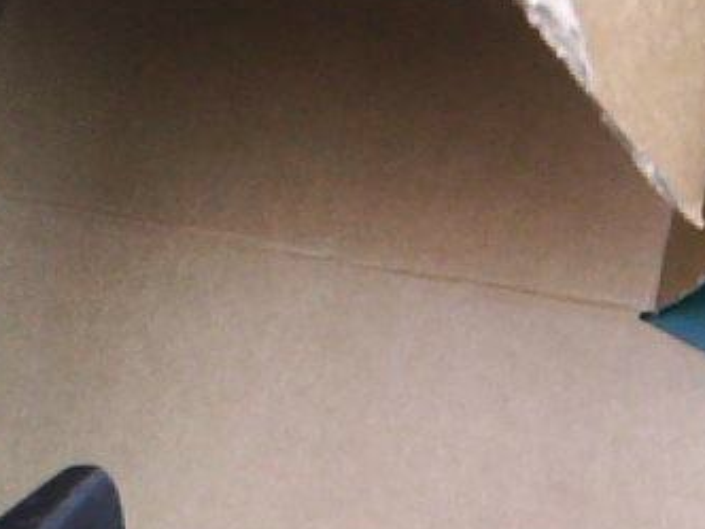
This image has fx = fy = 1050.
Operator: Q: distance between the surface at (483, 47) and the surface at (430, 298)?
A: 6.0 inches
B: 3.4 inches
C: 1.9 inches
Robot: B
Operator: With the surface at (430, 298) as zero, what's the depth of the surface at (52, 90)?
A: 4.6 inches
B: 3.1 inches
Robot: B
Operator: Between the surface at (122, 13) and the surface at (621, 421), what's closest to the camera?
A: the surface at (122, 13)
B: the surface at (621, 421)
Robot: B
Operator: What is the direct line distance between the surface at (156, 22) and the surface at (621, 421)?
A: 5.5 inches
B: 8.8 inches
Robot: B
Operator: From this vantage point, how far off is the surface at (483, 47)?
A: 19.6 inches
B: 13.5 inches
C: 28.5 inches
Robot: B
